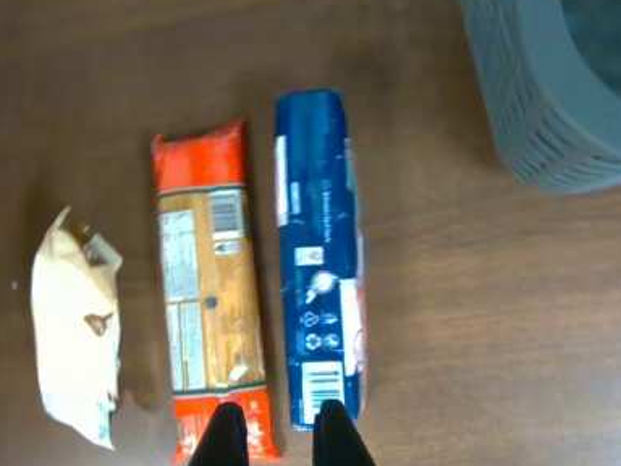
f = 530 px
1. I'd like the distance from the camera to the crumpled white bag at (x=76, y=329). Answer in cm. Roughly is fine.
About 46 cm
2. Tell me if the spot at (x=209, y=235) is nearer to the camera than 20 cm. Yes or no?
No
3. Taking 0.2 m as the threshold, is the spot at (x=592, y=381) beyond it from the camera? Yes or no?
Yes
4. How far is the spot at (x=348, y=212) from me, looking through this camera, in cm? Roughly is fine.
About 42 cm
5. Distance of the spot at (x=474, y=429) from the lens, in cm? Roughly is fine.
About 44 cm
